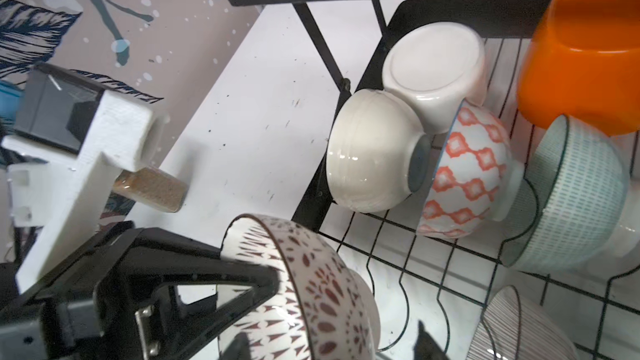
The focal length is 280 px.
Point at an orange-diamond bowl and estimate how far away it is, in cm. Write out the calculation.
Position in the image: (471, 172)
Opposite edges: (436, 165), (507, 189)
Size in the image = √((507 - 436)² + (189 - 165)²) = 75 px
Real size ≈ 5.5 cm
Distance from the camera = focal length · real size / size in the image = 280 · 5.5 / 75 = 20.5 cm
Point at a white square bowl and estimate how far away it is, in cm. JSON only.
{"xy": [433, 67], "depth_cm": 28.4}
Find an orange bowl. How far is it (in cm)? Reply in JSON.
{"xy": [602, 63], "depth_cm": 20.3}
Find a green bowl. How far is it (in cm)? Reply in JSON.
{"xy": [580, 193], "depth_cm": 16.2}
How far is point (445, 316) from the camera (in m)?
0.244
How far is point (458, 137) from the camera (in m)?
0.195
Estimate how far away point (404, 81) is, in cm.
29.0
